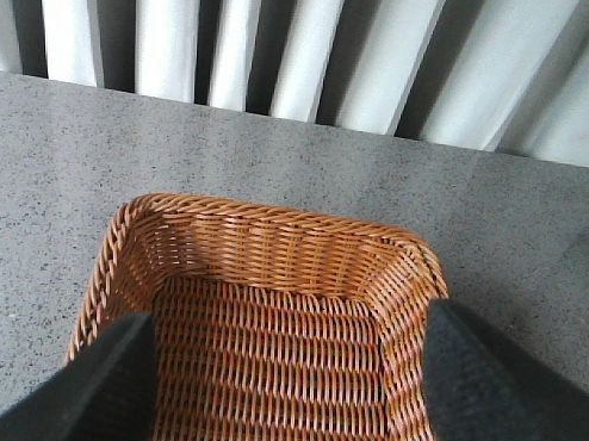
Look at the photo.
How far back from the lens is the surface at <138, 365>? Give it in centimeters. 10.2
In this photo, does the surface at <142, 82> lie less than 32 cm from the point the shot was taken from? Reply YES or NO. NO.
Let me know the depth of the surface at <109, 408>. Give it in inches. 3.4
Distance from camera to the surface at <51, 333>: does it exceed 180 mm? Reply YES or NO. YES.
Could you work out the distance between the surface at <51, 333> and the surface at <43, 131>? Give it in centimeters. 22.5
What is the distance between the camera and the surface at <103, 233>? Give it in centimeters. 48.9
